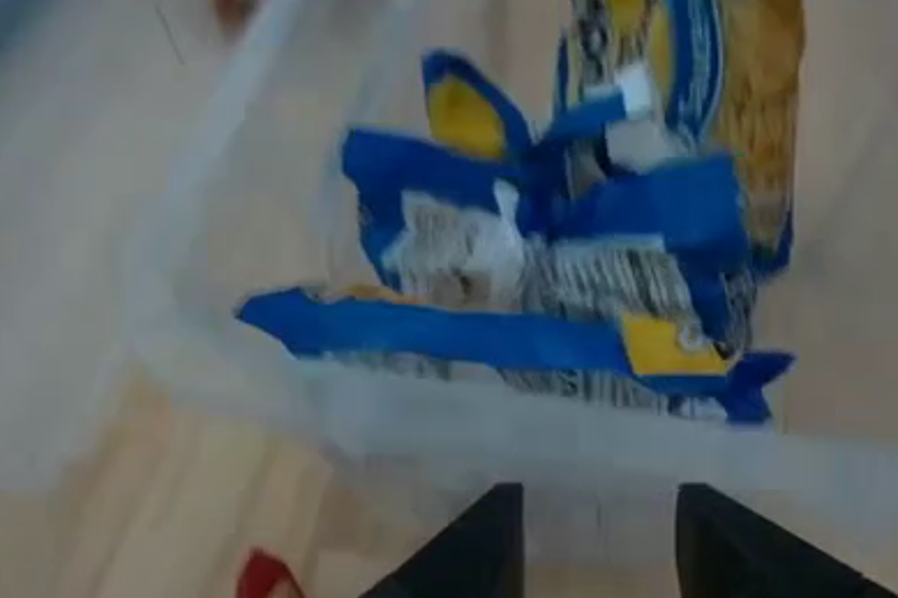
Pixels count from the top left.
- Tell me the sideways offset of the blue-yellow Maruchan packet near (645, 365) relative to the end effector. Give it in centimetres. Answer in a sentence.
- Measured sideways from the fingers, the position of the blue-yellow Maruchan packet near (645, 365) is 0.9 centimetres right.
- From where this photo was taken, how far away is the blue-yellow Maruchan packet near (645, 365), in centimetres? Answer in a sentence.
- The blue-yellow Maruchan packet near (645, 365) sits 14.3 centimetres from the camera.
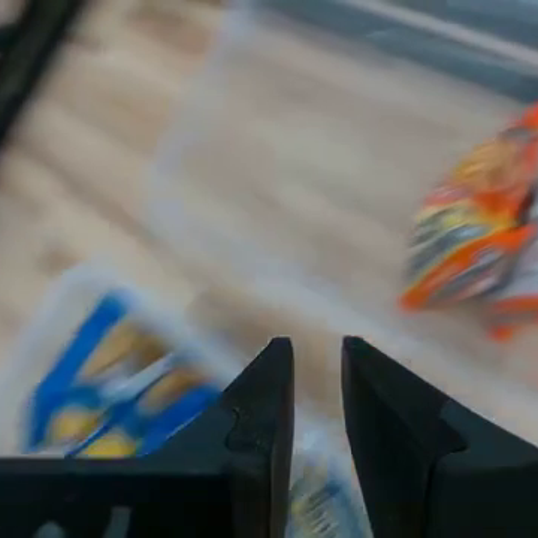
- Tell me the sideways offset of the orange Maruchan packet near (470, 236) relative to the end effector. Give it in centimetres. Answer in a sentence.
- Measured sideways from the fingers, the position of the orange Maruchan packet near (470, 236) is 10.1 centimetres right.
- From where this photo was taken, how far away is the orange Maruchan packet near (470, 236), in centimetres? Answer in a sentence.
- The orange Maruchan packet near (470, 236) sits 28.0 centimetres from the camera.
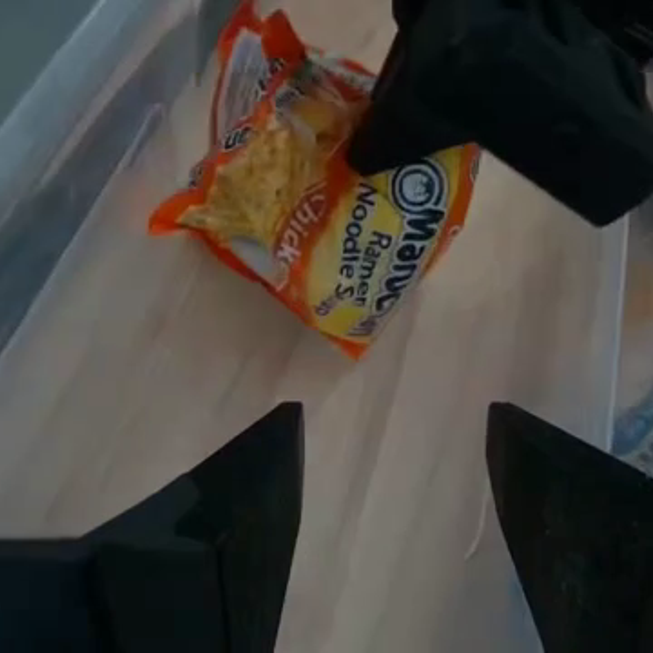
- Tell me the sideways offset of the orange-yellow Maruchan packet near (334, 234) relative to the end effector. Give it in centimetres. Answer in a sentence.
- Measured sideways from the fingers, the position of the orange-yellow Maruchan packet is 1.7 centimetres left.
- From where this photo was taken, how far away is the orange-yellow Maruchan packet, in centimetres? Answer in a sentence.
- The orange-yellow Maruchan packet sits 22.2 centimetres from the camera.
